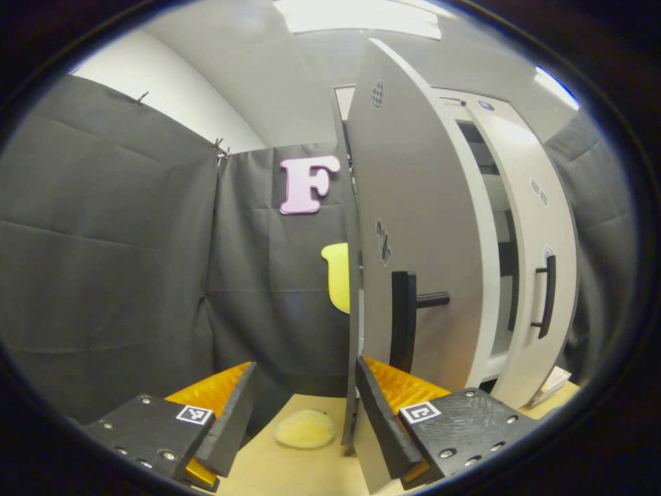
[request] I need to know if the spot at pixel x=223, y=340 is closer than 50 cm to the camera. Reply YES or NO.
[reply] NO
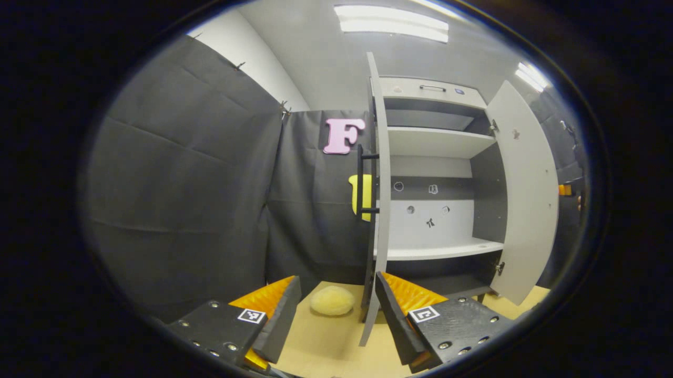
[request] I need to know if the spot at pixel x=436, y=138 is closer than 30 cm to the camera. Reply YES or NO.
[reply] NO
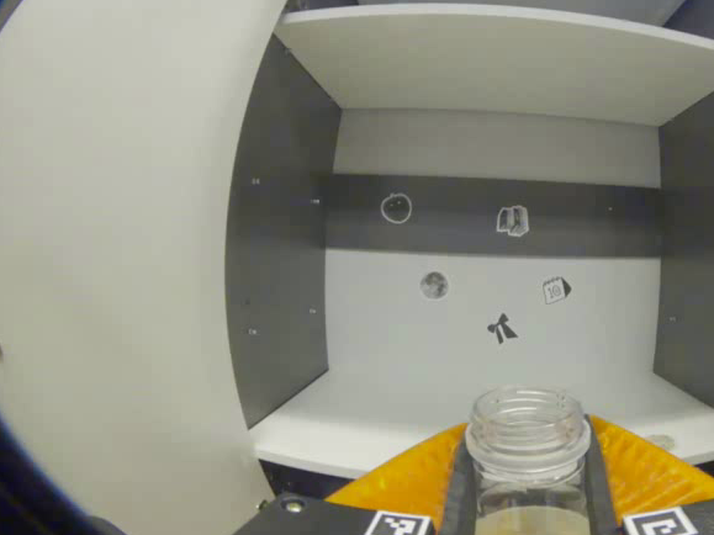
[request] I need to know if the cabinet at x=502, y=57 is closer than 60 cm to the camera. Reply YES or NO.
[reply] YES
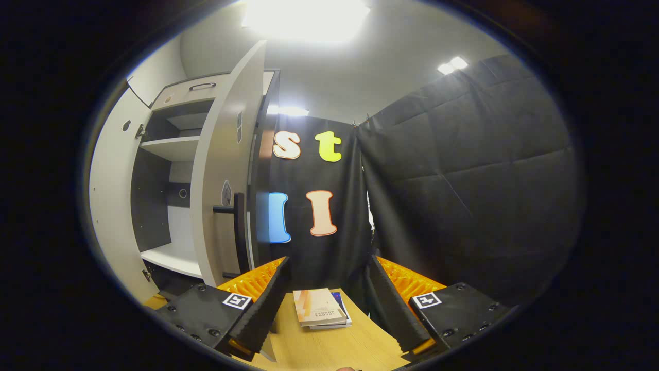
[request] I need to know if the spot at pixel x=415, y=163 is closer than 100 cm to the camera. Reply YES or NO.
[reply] YES
